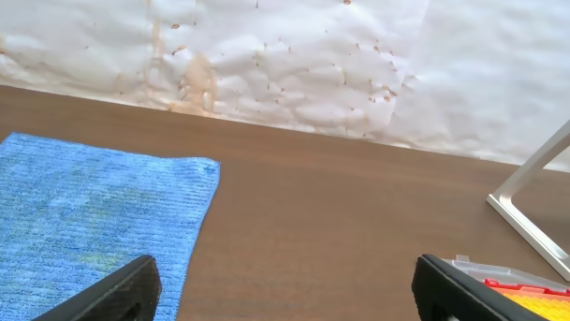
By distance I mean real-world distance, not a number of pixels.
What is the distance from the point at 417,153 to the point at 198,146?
1.446ft

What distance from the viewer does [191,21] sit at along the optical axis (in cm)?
52.6

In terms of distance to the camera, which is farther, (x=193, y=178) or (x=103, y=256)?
(x=193, y=178)

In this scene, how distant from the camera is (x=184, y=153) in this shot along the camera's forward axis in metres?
0.466

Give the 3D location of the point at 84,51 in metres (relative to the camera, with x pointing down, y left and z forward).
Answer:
(-0.196, 0.361, 0.536)

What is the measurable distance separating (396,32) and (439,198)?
11.94 inches

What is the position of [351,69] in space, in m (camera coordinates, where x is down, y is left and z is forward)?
(-0.171, -0.125, 0.575)

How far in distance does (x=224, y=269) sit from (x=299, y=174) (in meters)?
0.215

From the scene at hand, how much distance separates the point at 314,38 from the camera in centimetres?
54.8

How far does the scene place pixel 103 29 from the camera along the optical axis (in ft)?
1.713

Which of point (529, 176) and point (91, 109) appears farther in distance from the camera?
point (91, 109)

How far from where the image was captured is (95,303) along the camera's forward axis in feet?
0.226

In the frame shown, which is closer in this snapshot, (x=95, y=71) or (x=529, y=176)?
(x=529, y=176)

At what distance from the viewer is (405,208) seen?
453 millimetres

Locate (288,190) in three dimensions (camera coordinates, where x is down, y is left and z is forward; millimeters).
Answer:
(43, -5, 436)

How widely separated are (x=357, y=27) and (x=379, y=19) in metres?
0.041

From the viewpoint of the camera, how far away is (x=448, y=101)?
0.616 m

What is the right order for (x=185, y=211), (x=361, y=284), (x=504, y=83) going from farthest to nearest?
1. (x=504, y=83)
2. (x=185, y=211)
3. (x=361, y=284)

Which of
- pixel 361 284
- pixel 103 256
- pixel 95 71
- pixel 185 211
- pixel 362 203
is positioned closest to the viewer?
pixel 103 256

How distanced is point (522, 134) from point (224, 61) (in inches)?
25.45

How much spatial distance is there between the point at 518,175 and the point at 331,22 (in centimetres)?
39.1

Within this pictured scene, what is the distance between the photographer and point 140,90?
1.874 feet

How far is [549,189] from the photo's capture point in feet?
2.000
